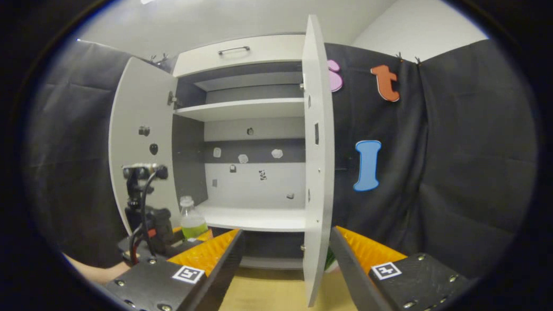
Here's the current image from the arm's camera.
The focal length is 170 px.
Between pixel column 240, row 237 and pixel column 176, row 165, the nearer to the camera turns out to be pixel column 240, row 237.
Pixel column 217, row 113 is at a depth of 24.7 inches.
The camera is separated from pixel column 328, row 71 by 8.9 inches.
